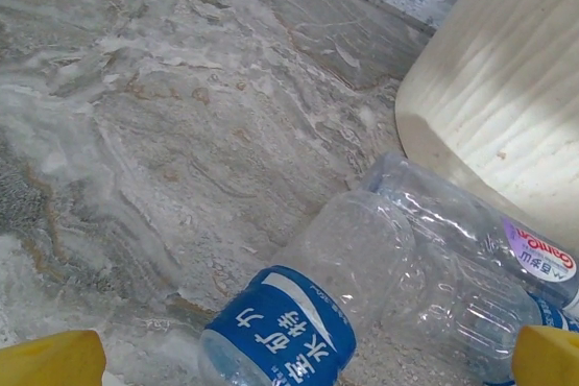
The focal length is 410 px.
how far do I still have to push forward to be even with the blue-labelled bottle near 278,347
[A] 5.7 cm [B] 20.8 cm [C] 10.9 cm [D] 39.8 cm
[A] 5.7 cm
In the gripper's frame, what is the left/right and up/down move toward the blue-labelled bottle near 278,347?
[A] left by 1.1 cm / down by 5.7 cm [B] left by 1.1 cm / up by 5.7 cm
[A] left by 1.1 cm / down by 5.7 cm
